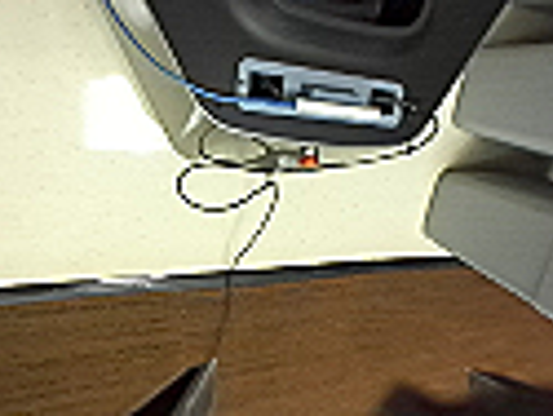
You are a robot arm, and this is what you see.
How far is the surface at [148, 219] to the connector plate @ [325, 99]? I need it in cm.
51.1
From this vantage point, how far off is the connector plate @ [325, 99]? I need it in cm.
43.6
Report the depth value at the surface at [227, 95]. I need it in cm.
42.1
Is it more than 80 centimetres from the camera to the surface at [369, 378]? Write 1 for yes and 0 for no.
1
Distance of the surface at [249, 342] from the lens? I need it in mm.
1013
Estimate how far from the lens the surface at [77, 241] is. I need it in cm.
77.6
